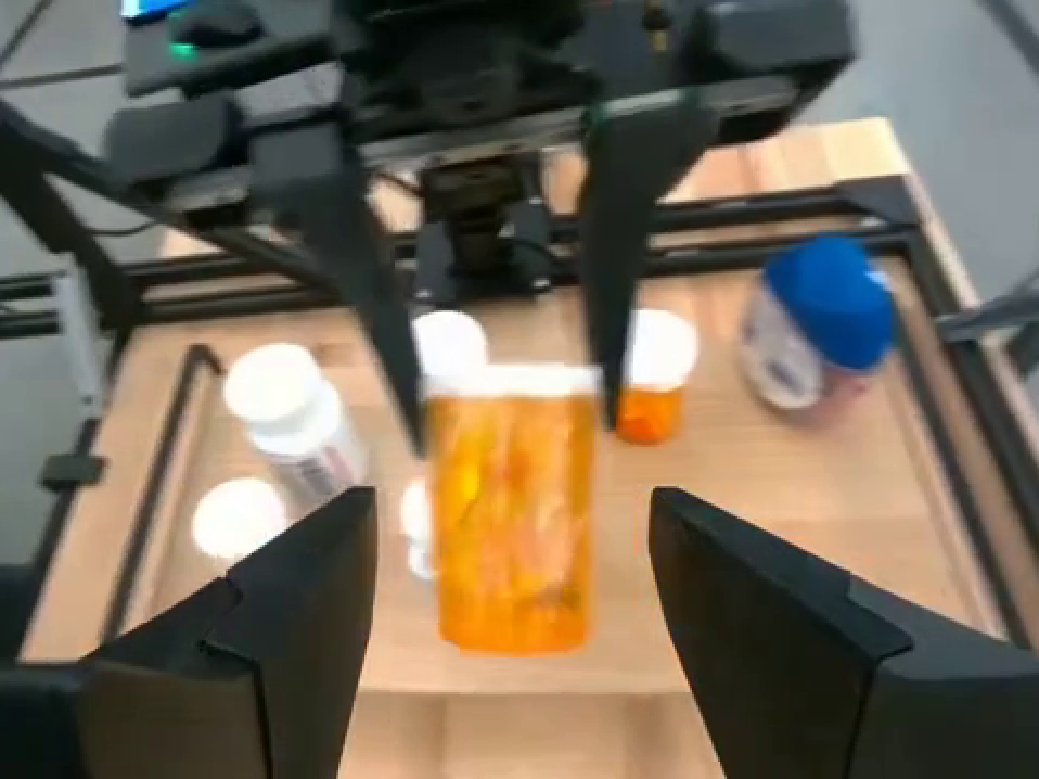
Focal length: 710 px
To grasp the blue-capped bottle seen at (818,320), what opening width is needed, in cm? About 6.5 cm.
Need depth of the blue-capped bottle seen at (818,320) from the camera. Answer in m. About 0.314 m.
